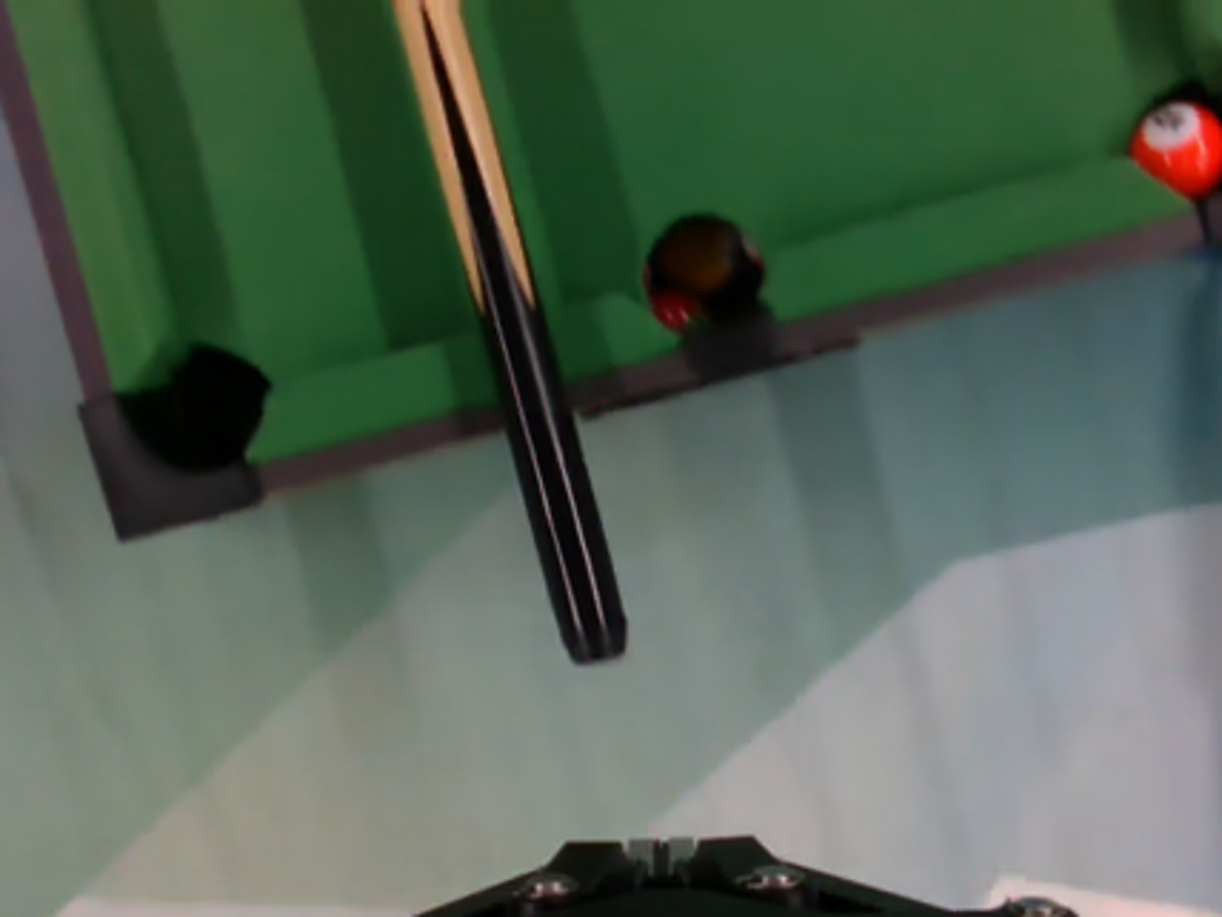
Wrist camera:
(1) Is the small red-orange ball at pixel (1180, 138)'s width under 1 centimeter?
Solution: No.
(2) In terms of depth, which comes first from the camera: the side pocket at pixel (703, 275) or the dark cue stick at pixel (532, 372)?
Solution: The dark cue stick.
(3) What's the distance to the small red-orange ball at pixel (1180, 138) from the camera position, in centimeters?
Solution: 36.2 centimeters.
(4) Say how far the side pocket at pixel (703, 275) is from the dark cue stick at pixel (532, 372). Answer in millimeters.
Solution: 87 millimeters.
